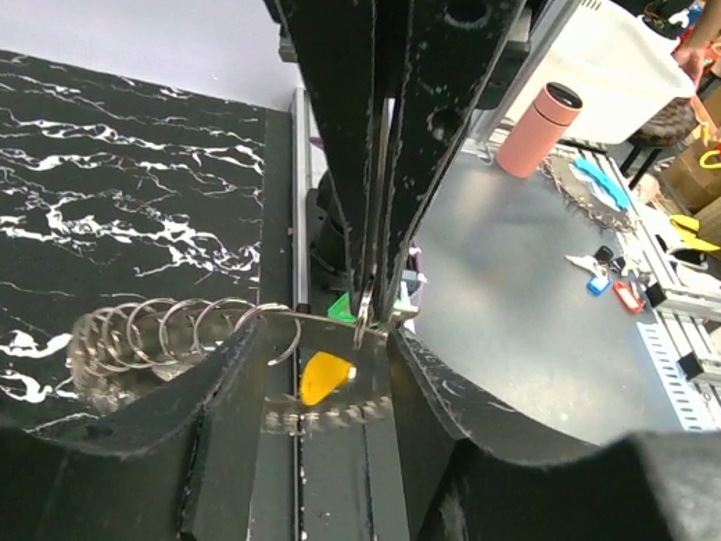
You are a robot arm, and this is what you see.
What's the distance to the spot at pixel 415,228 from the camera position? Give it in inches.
Around 6.4 inches.
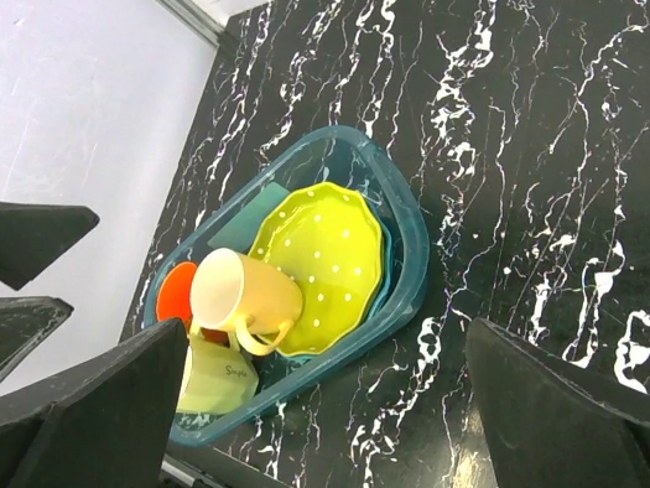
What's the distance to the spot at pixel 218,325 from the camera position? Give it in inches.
Around 18.3 inches.
